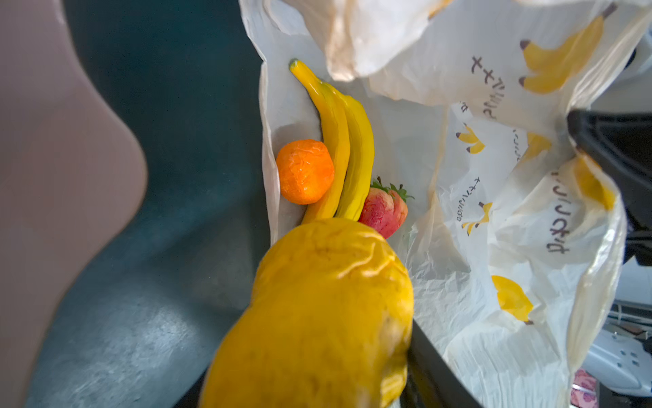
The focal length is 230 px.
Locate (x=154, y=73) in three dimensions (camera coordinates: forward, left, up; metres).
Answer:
(0.148, 0.109, 0.076)

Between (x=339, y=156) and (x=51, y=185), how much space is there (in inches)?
8.32

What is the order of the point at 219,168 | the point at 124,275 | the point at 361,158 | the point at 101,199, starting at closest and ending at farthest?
the point at 101,199
the point at 124,275
the point at 219,168
the point at 361,158

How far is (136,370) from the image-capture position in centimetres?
14.2

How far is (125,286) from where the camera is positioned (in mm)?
137

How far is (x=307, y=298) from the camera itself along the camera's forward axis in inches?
2.68

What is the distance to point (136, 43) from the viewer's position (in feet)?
0.461

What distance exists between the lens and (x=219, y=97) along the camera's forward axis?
0.180m

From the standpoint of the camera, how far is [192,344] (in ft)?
0.542

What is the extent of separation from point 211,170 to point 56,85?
92 mm

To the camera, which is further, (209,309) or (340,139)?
(340,139)

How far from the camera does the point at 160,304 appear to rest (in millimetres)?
151

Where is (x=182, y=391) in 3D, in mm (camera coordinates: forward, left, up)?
(161, 99, -127)

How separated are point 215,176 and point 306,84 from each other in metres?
0.128

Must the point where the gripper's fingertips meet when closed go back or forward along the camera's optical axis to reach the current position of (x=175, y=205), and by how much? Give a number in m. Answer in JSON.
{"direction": "forward", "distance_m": 0.063}

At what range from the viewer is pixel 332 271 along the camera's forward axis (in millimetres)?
73

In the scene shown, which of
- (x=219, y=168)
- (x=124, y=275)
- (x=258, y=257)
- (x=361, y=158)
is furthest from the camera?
(x=361, y=158)

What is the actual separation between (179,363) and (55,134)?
149 mm

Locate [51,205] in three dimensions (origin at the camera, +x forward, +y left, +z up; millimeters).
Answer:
(87, 104, -2)

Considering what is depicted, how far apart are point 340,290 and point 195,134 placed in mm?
155

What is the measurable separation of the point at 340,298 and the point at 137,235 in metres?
0.141

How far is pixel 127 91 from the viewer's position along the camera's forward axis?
0.451 feet

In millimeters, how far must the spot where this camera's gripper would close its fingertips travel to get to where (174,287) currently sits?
119

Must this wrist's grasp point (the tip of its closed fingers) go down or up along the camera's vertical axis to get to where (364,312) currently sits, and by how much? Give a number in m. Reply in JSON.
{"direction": "up", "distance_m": 0.019}

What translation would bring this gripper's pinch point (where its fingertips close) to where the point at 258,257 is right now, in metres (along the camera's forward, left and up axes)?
(0.113, 0.057, 0.002)

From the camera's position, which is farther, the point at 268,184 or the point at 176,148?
the point at 268,184
